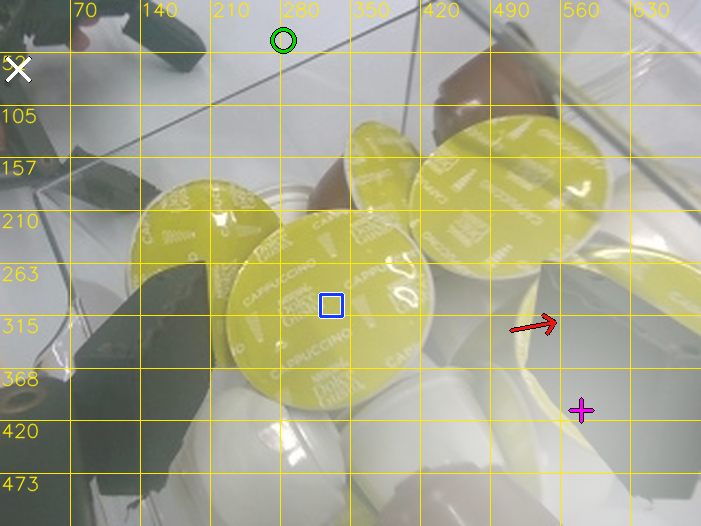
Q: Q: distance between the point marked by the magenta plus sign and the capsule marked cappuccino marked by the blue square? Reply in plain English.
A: I get 2.2 inches.
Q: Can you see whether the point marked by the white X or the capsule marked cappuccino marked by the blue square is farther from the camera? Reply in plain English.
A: The point marked by the white X is further away.
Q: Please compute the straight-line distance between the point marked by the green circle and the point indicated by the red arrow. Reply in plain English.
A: Around 10.2 inches, point to point.
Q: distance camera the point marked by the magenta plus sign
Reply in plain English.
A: Roughly 3.2 inches from the viewpoint.
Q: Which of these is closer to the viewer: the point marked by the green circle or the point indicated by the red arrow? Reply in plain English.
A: The point indicated by the red arrow is the nearer one.
